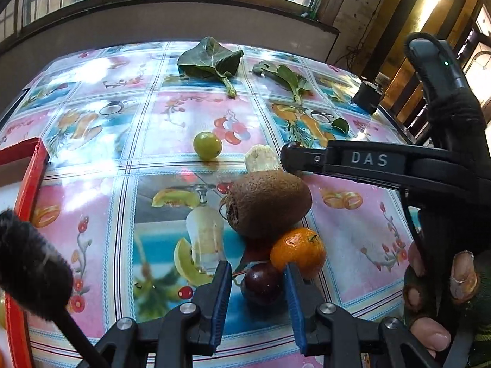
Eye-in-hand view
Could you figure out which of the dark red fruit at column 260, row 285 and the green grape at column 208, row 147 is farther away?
the green grape
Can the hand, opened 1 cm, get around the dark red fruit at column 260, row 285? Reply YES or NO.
NO
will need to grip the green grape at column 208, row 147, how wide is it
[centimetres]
about 2.2 cm
